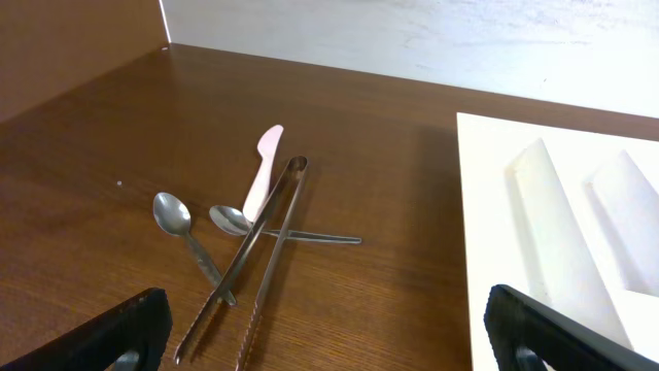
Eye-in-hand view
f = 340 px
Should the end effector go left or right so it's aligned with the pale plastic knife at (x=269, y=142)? left
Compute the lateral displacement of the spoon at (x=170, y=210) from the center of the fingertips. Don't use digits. fourteen centimetres to the left
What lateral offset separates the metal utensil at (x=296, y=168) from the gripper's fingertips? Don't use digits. four centimetres to the left
